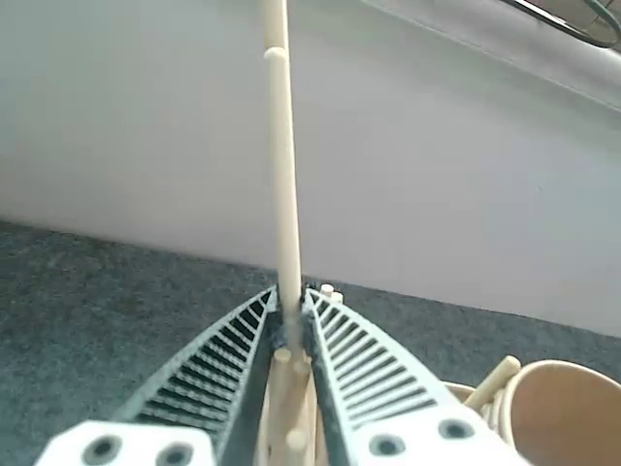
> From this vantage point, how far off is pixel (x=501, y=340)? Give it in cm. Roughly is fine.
45 cm
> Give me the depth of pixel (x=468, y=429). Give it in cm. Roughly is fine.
7 cm
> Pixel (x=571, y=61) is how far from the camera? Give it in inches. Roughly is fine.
11 in
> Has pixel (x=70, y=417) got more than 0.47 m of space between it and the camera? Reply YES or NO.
NO
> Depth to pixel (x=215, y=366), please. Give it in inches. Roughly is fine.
4 in
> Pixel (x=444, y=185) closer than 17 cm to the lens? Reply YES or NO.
NO
